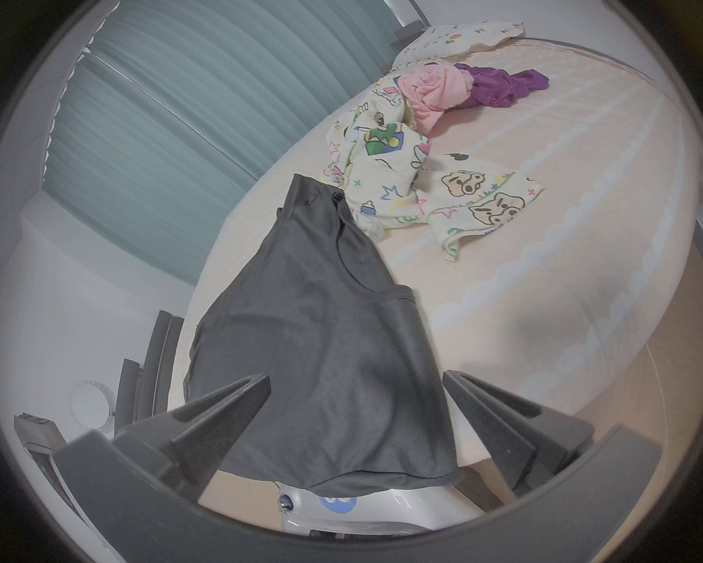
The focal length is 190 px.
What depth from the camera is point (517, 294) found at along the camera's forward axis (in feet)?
0.358

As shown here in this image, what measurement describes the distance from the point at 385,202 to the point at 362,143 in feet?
0.244

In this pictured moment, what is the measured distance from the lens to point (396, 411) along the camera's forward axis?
0.390ft

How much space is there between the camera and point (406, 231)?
198mm

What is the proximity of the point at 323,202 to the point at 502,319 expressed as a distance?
0.994 feet

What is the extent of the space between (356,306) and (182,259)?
2.562 metres

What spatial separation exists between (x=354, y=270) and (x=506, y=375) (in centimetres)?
16.8

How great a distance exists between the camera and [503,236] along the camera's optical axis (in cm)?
13.0

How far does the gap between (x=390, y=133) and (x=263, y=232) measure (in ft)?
1.338

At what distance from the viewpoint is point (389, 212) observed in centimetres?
18.2

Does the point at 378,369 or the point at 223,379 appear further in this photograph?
the point at 223,379

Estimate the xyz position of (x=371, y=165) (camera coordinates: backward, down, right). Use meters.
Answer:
(-0.181, -0.122, 0.021)

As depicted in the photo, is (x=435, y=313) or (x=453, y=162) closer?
(x=435, y=313)

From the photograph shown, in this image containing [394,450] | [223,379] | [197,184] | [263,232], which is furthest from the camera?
[197,184]

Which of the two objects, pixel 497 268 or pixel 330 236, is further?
pixel 330 236

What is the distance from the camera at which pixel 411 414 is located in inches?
4.46

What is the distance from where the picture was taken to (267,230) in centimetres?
45.5

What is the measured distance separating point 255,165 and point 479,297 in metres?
1.751

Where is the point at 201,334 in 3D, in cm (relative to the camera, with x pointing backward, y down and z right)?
(-43.3, 14.5, -41.8)

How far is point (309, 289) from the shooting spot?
238mm

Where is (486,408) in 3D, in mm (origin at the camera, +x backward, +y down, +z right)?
(-53, 46, 50)

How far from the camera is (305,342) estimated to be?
0.195m

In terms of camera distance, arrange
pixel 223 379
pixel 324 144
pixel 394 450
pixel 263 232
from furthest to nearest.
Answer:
pixel 324 144 → pixel 263 232 → pixel 223 379 → pixel 394 450
